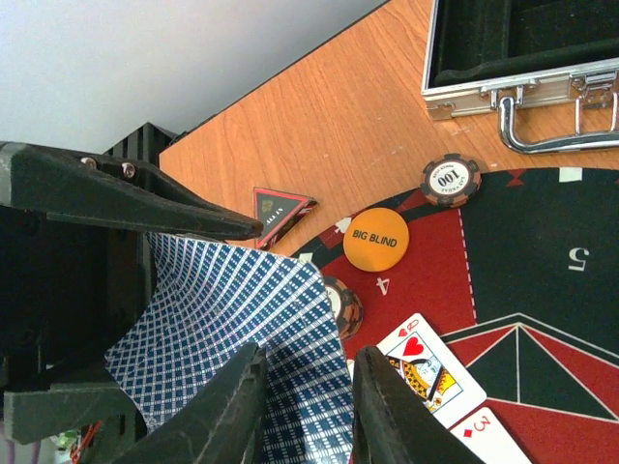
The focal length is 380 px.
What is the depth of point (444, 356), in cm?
22.5
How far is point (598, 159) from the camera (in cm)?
22.6
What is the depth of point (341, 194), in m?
0.310
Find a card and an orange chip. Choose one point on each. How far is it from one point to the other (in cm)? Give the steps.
Card: pixel (413, 348), depth ≈ 23.5 cm
Orange chip: pixel (377, 234), depth ≈ 27.4 cm
Gap in the image plane ≈ 7.2 cm
Depth gap = 27.4 - 23.5 = 3.9 cm
Straight-line distance = √(gap in the image plane² + depth gap²) = √(7.2² + 3.9²) = 8.2 cm
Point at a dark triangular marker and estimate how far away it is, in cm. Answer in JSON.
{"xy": [280, 210], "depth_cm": 32.3}
